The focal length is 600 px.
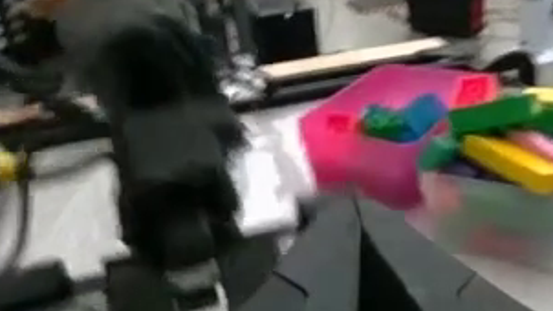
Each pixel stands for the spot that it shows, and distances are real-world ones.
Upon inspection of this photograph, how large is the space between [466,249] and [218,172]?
10.57 inches

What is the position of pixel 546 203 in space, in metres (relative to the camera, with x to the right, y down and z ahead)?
(0.185, 0.033, 0.406)

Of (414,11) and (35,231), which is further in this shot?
(414,11)

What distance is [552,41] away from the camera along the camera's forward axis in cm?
341.5

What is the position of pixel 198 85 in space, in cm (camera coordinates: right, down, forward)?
(-4.2, -3.8, 31.8)

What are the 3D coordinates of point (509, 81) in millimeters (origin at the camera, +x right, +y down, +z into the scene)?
(294, -94, 743)

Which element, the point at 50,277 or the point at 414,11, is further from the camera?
the point at 414,11

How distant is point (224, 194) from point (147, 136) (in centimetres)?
4.6

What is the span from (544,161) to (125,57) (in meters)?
0.292

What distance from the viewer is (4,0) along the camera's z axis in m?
2.250

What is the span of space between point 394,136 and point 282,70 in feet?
1.175

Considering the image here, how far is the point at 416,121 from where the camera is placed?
23.05 inches

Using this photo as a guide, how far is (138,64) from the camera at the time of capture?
291mm

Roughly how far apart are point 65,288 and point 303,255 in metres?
0.219

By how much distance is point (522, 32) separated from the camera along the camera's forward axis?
3468 mm

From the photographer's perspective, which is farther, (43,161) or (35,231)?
(43,161)

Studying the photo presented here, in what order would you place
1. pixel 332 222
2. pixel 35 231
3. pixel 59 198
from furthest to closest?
pixel 59 198, pixel 35 231, pixel 332 222

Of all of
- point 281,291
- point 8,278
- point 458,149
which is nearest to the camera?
point 281,291

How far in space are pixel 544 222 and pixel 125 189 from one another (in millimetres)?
295

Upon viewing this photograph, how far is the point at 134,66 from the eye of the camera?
0.291 metres

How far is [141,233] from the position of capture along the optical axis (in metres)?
0.271

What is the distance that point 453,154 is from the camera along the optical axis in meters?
0.452

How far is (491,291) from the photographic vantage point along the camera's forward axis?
7.1 centimetres
